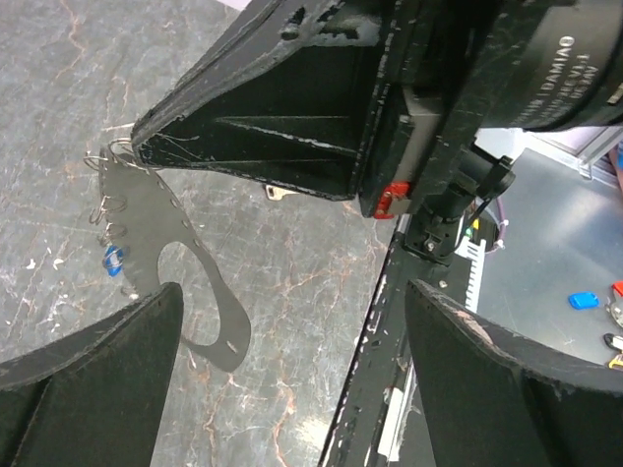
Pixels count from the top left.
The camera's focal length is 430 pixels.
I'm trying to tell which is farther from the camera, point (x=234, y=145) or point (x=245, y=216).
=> Point (x=245, y=216)
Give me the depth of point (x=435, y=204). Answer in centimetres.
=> Roughly 60 centimeters
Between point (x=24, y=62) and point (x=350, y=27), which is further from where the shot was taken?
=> Point (x=24, y=62)
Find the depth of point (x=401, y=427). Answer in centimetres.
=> Roughly 44 centimeters
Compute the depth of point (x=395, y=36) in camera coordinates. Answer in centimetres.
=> Roughly 10 centimeters
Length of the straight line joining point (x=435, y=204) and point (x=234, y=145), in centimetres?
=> Roughly 49 centimeters
